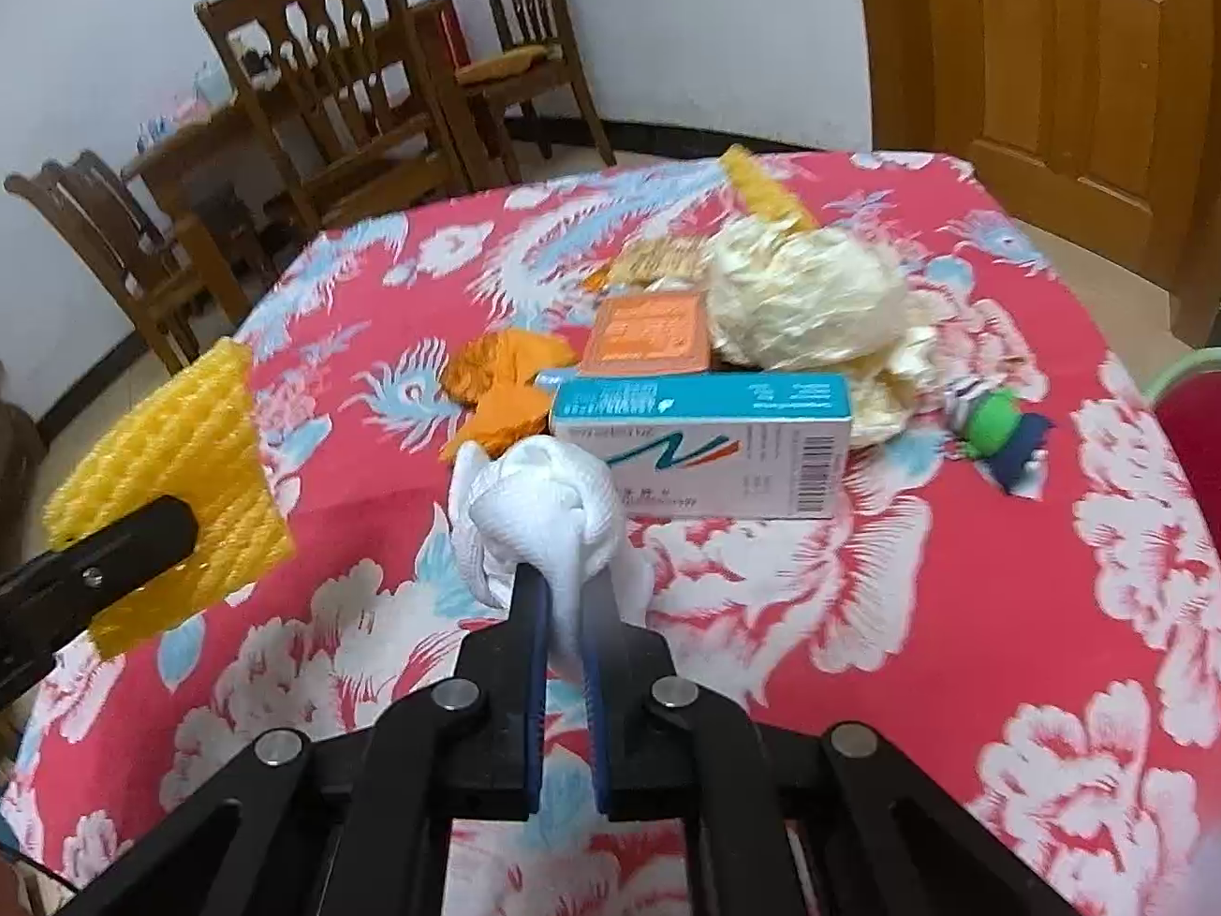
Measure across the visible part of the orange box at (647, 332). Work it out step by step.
Real size ≈ 4.2 cm
Edges: (590, 335), (707, 330)
Size in the image = √((707 − 590)² + (335 − 330)²) = 117 px
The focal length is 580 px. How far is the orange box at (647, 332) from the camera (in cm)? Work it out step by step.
Depth = focal length × real size / size in the image = 580 × 4.2 / 117 = 20.8 cm
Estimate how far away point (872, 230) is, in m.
0.287
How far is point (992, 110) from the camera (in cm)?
96.9
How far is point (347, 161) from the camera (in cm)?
100.4
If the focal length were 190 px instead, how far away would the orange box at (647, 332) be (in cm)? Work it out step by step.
Depth = focal length × real size / size in the image = 190 × 4.2 / 117 = 6.8 cm
